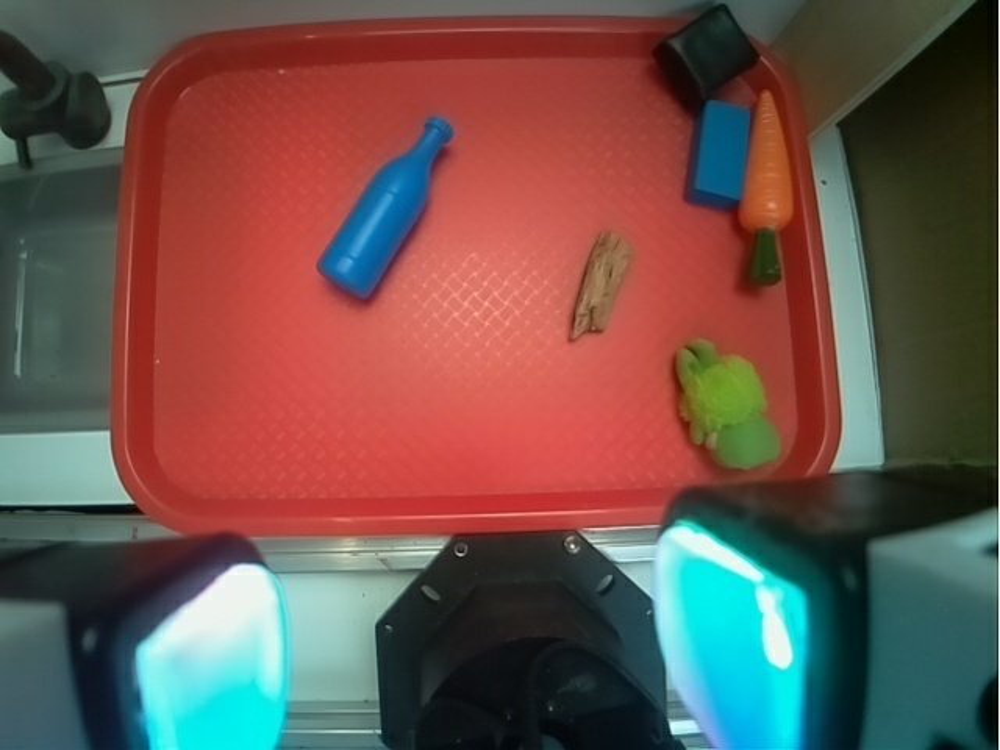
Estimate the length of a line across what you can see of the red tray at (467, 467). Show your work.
Real size ≈ 41.5 cm
Edges: (118, 282), (824, 270)
Size in the image = √((824 - 118)² + (282 - 270)²) = 706 px
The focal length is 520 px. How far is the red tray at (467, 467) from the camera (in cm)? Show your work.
Distance from the camera = focal length · real size / size in the image = 520 · 41.5 / 706 = 30.6 cm
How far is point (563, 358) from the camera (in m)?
0.30
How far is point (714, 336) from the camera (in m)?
0.30
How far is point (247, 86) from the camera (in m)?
0.32
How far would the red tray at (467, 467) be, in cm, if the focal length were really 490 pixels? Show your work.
Distance from the camera = focal length · real size / size in the image = 490 · 41.5 / 706 = 28.8 cm
